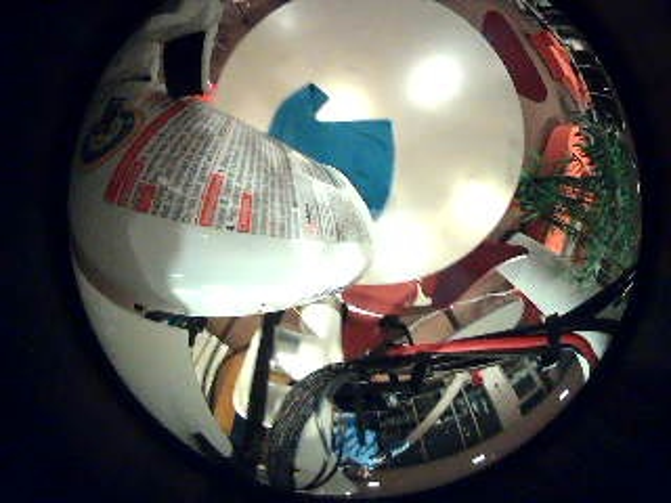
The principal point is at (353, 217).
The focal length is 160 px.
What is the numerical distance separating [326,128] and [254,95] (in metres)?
0.215

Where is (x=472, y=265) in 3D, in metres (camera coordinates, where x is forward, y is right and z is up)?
(0.528, 0.472, -0.229)

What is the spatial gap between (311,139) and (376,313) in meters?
1.049

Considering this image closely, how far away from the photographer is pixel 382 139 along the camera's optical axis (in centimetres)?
32.7

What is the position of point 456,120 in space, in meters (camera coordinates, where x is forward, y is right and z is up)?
(0.322, 0.249, 0.222)

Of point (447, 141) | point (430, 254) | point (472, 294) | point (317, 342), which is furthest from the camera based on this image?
point (472, 294)

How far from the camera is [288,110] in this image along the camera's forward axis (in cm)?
28.2

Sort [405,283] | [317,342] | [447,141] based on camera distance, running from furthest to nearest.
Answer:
1. [405,283]
2. [447,141]
3. [317,342]

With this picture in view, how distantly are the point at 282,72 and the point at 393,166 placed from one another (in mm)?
356

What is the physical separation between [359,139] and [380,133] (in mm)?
49

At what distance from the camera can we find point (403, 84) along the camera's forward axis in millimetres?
299

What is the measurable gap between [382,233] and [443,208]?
17.2 centimetres

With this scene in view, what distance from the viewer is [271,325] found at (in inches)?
8.49

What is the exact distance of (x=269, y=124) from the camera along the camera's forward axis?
30.9cm

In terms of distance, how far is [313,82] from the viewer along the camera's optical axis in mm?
291

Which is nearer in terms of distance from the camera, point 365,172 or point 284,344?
point 284,344

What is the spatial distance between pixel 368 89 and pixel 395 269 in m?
0.458

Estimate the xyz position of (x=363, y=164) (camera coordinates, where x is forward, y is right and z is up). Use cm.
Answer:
(33.2, 1.5, 9.5)

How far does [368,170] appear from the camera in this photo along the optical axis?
33.6cm

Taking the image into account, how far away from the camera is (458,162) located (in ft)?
1.146

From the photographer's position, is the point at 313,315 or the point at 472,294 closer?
the point at 313,315

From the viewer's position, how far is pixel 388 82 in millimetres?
298
